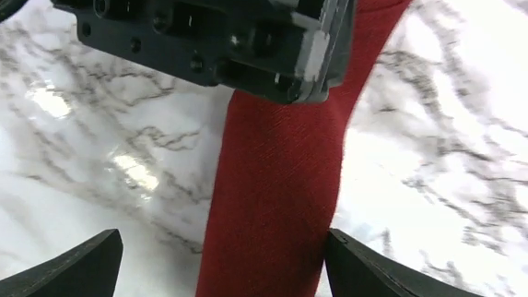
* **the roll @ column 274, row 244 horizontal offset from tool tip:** Right: 2.1 cm.
